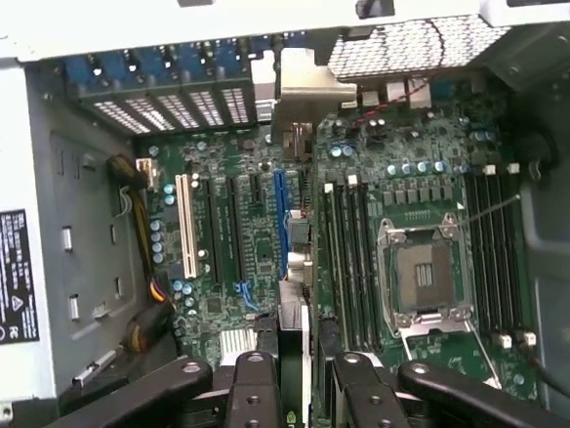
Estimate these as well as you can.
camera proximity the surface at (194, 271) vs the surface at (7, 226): The surface at (7, 226)
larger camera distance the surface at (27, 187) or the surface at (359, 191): The surface at (359, 191)
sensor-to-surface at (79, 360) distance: 21cm
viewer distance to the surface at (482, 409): 9cm
